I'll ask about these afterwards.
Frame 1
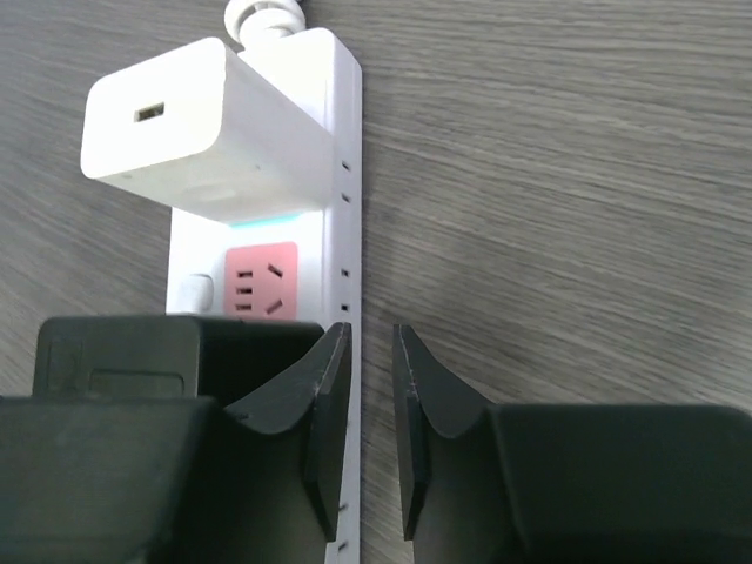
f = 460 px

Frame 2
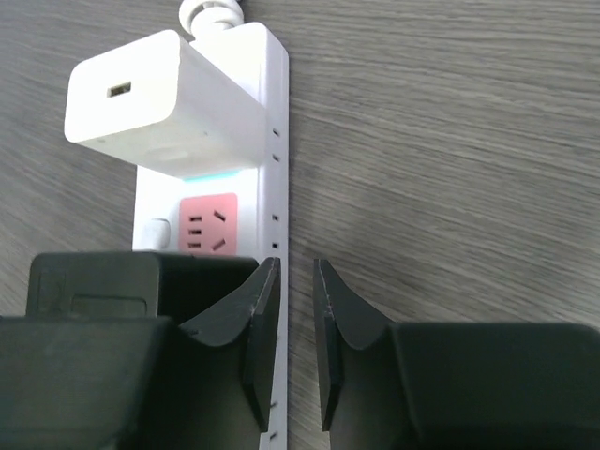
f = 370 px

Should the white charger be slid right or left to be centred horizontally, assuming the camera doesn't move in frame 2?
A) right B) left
A) right
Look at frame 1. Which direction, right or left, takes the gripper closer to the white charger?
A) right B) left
B) left
